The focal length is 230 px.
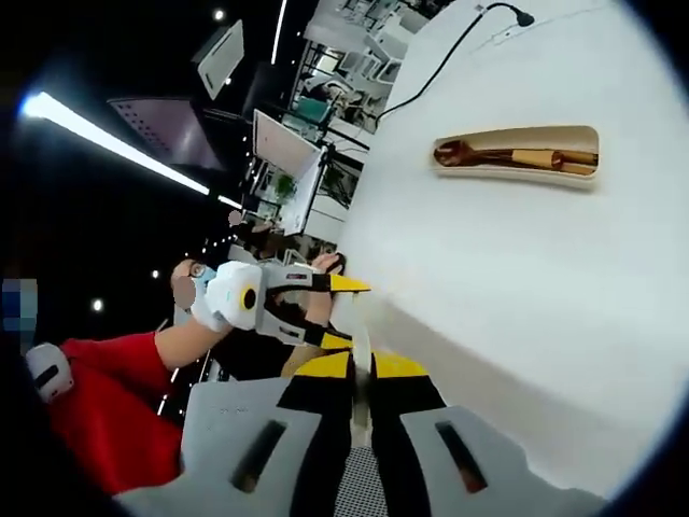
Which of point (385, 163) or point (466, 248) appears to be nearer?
point (466, 248)

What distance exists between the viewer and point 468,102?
0.883ft

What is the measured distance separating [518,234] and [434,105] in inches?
13.16

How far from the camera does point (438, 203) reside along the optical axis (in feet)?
0.940

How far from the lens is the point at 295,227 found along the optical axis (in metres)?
0.650

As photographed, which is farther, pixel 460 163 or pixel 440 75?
pixel 440 75

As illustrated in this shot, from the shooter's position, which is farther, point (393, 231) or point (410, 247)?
point (393, 231)

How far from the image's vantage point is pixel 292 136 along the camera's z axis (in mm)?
576

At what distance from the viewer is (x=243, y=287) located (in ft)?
0.706

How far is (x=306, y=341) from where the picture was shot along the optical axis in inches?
10.02

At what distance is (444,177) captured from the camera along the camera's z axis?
28.9 cm

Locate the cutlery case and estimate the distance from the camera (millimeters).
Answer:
[517,172], 160 millimeters

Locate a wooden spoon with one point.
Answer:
(474, 154)

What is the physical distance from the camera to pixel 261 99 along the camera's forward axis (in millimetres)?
1513

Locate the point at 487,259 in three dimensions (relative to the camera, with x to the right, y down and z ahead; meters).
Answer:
(0.126, 0.008, 0.195)

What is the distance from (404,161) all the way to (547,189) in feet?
0.992

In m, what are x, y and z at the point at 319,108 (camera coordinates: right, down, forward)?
(-0.306, -1.156, 1.570)

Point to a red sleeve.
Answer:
[97, 414]

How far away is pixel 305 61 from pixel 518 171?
6.755 meters

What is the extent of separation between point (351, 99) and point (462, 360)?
10.042ft
